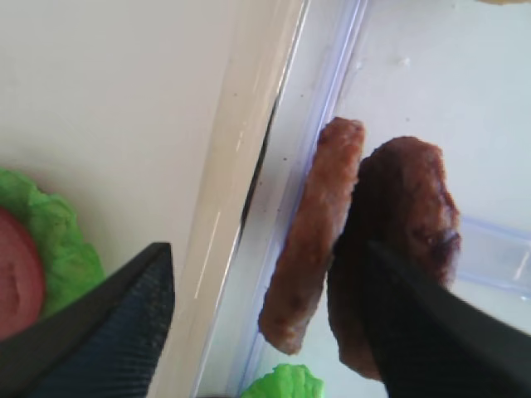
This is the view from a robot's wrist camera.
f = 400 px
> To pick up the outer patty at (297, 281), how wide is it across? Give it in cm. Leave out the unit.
1.3
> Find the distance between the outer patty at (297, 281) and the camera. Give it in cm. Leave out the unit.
11.7
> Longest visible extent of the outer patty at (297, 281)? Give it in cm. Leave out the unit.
7.7
